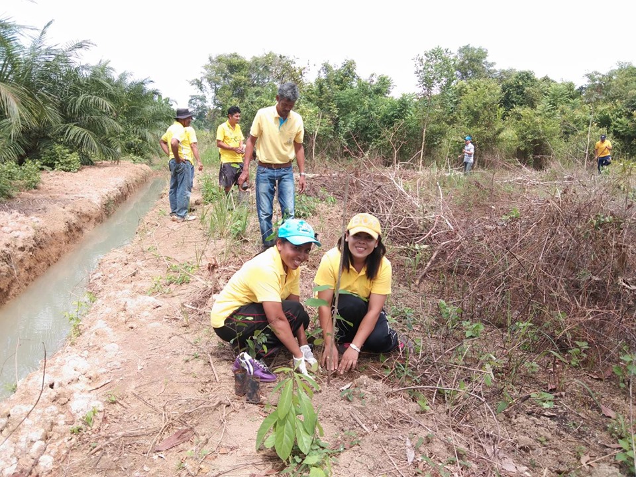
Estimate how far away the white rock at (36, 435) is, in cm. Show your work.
Edge pixels: (29, 439), (46, 432)
Physical span ≈ 9.2 cm
Span in pixels = √((46 − 29)² + (439 − 432)²) = 18 px
Focal length ≈ 440 px
Depth = focal length × physical span ÷ span in pixels = 440 × 9.2 ÷ 18 = 224.9 cm
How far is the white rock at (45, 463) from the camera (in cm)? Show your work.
Edge pixels: (44, 454), (44, 474)
Physical span ≈ 9.0 cm
Span in pixels = 474 − 454 = 20 px
Depth = focal length × physical span ÷ span in pixels = 440 × 9.0 ÷ 20 = 198.0 cm
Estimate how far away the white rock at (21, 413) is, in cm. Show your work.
Edge pixels: (9, 410), (29, 410)
Physical span ≈ 10.6 cm
Span in pixels = 29 − 9 = 20 px
Depth = focal length × physical span ÷ span in pixels = 440 × 10.6 ÷ 20 = 233.2 cm
